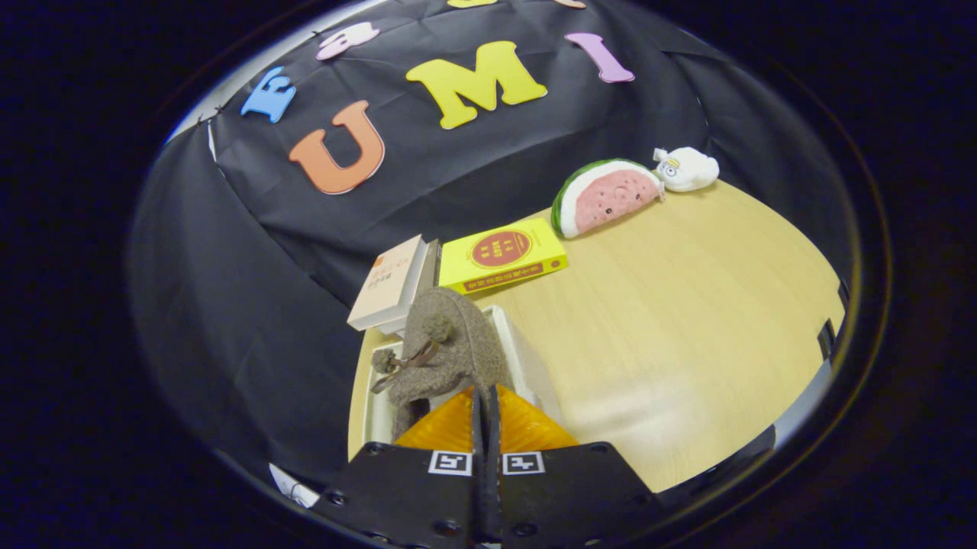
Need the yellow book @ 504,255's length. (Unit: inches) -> 10.5 in.
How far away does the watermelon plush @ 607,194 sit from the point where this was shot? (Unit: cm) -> 47.3 cm.
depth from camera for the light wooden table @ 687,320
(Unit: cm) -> 28.6 cm.
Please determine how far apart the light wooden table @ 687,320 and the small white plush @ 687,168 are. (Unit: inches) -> 18.8 in.
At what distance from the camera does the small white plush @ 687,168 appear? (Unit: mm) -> 424 mm.
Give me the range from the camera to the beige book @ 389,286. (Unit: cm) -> 50.8 cm.
